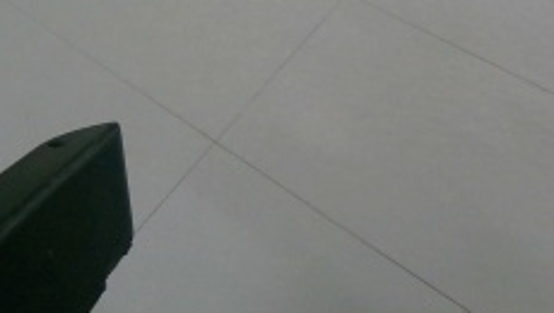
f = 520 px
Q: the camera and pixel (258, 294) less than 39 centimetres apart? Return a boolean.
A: true
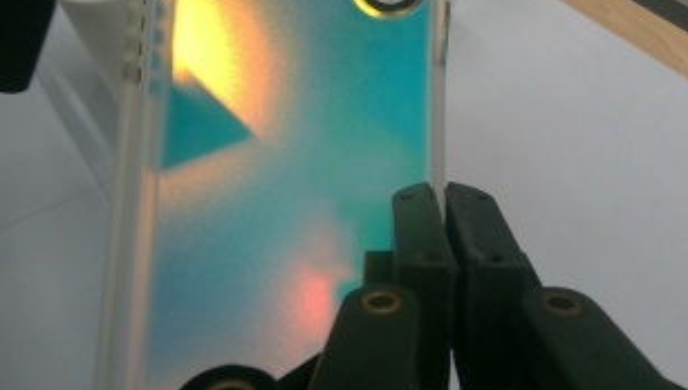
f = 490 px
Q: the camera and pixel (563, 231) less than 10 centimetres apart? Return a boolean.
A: false
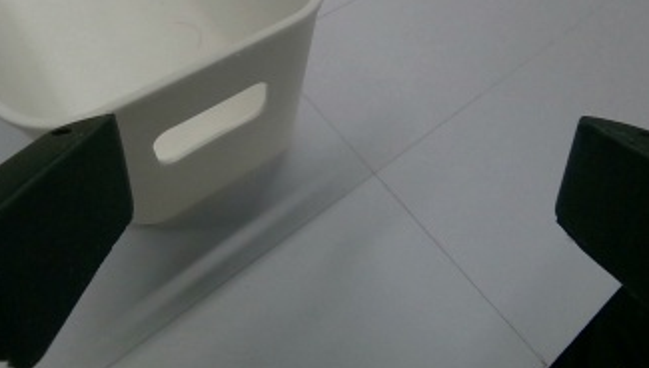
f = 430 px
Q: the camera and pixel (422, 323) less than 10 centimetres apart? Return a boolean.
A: false
